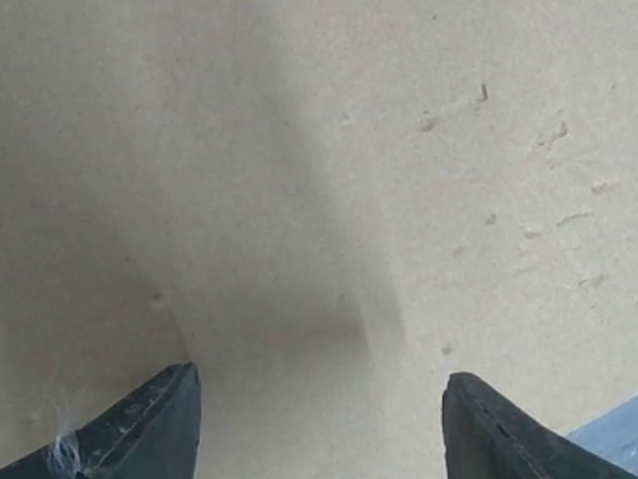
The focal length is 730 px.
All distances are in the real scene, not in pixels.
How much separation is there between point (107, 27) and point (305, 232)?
5.5 cm

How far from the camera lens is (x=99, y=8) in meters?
0.133

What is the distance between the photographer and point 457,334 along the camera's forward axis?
0.176m

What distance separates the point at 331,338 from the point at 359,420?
0.022 meters

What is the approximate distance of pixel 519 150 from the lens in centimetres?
17.6

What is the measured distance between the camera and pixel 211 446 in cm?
15.5

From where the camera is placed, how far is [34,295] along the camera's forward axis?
136 millimetres

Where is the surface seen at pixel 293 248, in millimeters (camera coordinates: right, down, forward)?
(-5, 2, 156)

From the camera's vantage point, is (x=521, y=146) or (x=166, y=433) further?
(x=521, y=146)

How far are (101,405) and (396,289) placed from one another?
6.9 cm

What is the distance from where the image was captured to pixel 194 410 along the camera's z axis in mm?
143

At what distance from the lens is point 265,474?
0.531 ft

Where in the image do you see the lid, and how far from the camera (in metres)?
(286,82), 0.150 metres

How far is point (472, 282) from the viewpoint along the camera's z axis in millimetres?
176

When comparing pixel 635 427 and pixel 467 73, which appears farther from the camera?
pixel 635 427

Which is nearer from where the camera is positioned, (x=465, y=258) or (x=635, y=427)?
(x=465, y=258)

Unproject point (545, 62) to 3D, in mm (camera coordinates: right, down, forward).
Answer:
(54, -42, 175)

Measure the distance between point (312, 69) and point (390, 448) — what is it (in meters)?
0.090
